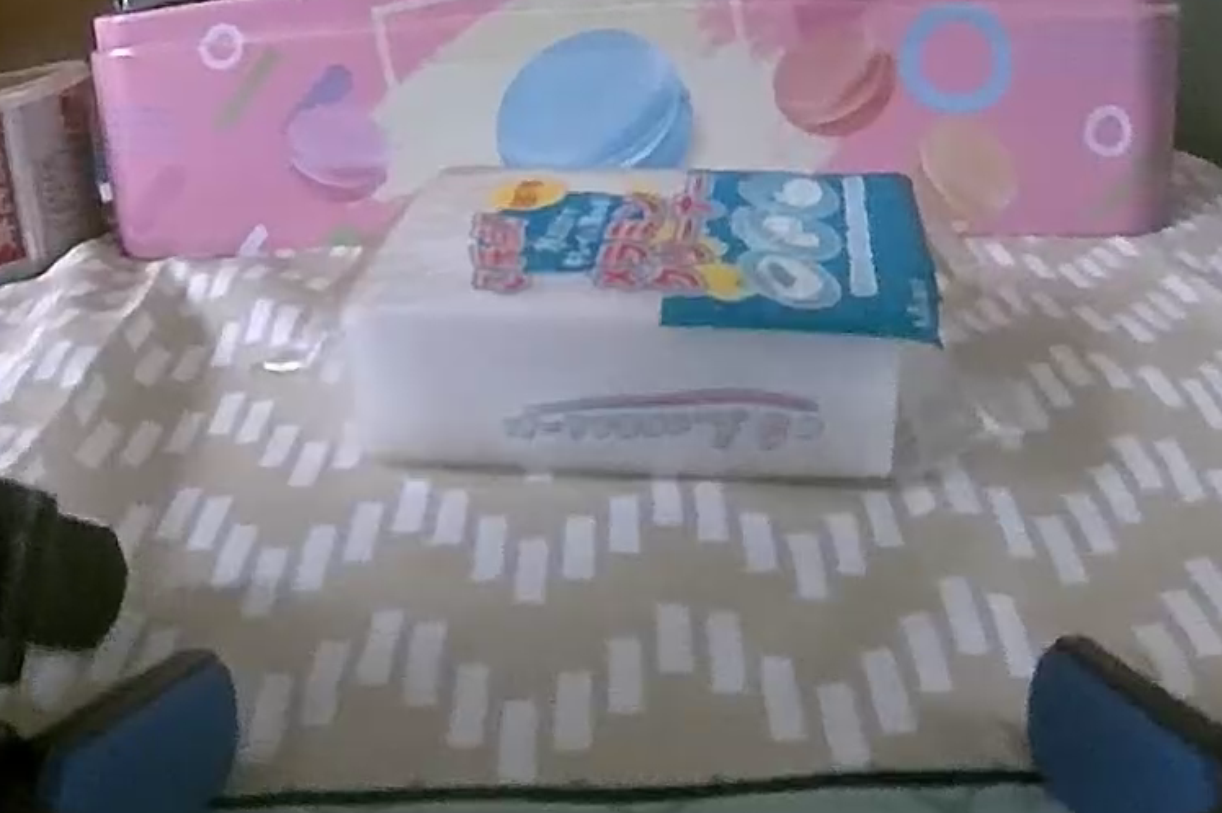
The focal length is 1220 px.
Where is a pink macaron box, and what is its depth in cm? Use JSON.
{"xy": [989, 62], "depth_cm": 27.3}
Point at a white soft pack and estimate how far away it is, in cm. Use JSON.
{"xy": [580, 320], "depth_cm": 17.8}
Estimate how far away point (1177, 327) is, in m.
0.230
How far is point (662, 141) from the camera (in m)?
0.288
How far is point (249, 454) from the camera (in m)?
0.202
